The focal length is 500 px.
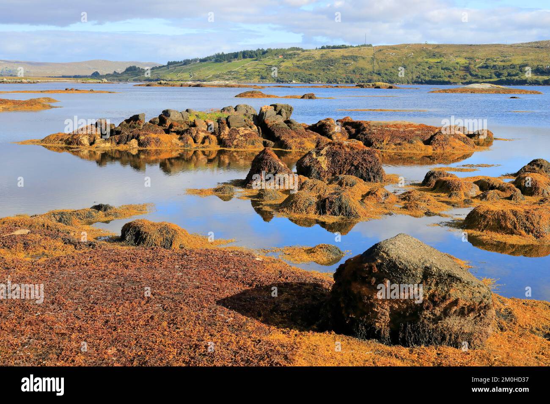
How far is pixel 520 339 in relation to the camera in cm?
967

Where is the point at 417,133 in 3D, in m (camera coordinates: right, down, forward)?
(12.60, -6.05, 43.97)

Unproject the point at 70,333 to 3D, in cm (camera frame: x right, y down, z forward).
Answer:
(-376, 242, 914)

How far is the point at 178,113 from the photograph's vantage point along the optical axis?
159ft

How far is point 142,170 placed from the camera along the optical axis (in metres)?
30.8

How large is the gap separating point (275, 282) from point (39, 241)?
786cm

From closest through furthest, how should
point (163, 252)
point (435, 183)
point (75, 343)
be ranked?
point (75, 343) < point (163, 252) < point (435, 183)

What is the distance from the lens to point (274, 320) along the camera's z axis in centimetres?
1020

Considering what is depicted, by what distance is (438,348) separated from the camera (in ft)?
29.8

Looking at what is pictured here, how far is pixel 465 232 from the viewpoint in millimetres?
17875

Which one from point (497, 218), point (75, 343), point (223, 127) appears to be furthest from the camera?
point (223, 127)

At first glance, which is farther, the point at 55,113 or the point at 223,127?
the point at 55,113

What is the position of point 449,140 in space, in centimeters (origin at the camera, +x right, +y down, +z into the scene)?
(1481, -522, 4216)

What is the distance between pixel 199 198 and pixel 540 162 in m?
19.2

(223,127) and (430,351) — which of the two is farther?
(223,127)

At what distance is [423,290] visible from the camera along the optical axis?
30.0 ft

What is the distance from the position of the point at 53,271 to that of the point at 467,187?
18.6 metres

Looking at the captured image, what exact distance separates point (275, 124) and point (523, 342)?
3789cm

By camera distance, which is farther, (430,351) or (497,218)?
(497,218)

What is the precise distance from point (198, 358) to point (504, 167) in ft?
94.5

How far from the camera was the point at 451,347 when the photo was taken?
30.0 feet

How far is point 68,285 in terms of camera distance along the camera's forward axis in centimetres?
1164

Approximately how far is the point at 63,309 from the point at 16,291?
1.70 m
